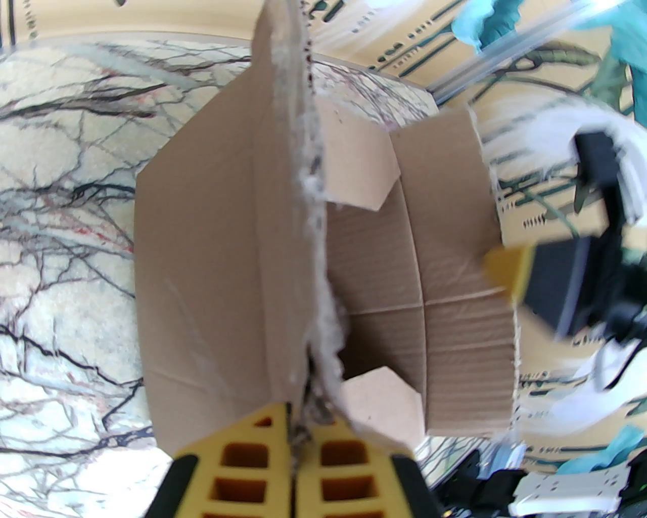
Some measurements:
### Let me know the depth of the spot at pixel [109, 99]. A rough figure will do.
29 centimetres

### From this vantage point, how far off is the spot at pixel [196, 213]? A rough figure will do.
16 centimetres

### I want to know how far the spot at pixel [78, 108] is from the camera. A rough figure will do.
27 centimetres

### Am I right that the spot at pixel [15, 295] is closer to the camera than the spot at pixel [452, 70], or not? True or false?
True

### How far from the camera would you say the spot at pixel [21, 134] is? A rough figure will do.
23 centimetres

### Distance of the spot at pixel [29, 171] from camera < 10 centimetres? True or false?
False

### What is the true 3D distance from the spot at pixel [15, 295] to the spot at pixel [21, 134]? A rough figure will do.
16 centimetres

